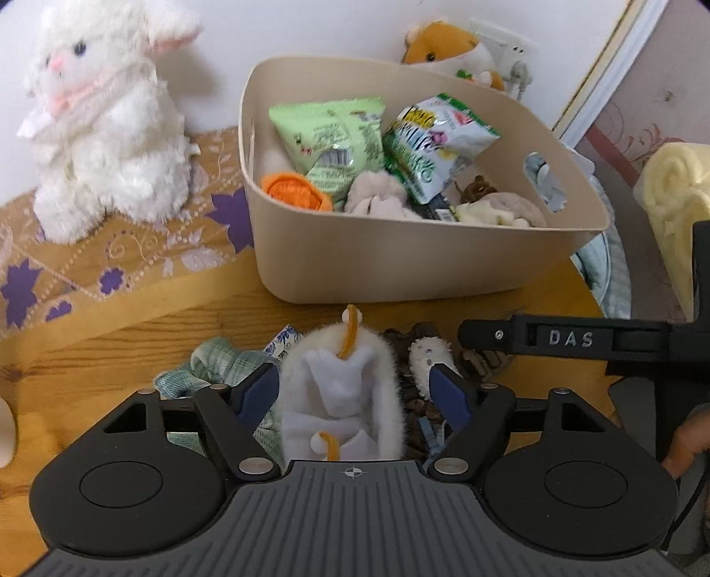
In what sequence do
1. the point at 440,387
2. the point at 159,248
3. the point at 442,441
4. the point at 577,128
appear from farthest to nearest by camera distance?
1. the point at 577,128
2. the point at 159,248
3. the point at 442,441
4. the point at 440,387

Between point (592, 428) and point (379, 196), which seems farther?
point (379, 196)

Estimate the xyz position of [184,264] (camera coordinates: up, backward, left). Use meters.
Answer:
(0.022, -0.251, 0.141)

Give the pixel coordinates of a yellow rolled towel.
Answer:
(679, 209)

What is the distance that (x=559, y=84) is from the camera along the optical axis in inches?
19.12

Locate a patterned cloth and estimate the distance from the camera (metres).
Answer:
[133, 253], 0.244 metres

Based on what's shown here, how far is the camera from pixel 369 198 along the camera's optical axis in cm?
25.7

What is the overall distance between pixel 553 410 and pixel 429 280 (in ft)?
0.516

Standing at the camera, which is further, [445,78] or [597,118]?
[597,118]

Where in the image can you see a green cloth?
(209,369)

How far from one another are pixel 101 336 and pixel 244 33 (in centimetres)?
32.0

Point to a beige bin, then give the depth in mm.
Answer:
[426,262], 200 mm

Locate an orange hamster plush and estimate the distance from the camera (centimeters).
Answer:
[448, 49], 28.9 centimeters

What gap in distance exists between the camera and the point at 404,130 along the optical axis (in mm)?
266

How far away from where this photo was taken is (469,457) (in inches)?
2.46

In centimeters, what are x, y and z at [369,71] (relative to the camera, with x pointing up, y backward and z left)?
(20.9, -26.5, -1.5)

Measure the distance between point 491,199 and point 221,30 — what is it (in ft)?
1.066

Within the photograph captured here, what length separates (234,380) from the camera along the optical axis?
170 millimetres

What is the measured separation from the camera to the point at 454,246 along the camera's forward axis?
182 millimetres

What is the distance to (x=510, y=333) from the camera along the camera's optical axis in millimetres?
155

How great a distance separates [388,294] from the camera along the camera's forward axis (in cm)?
24.4

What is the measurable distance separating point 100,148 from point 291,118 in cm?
16.2

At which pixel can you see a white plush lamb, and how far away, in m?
[102,120], 0.165 m
